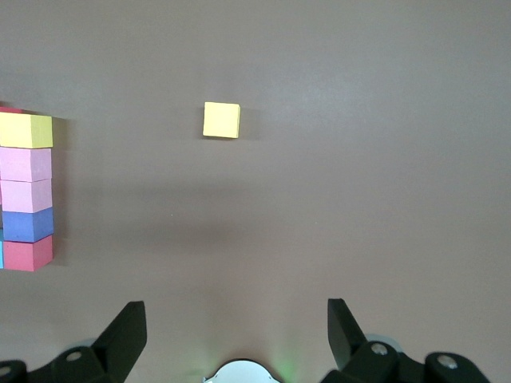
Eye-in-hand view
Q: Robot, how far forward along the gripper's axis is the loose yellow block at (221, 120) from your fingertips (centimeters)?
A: 41.7 centimeters forward.
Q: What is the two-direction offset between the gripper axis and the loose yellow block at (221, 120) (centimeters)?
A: 5.0 centimeters left, 14.5 centimeters up.
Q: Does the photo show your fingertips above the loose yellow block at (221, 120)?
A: No.
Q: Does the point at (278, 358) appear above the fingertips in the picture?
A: No.
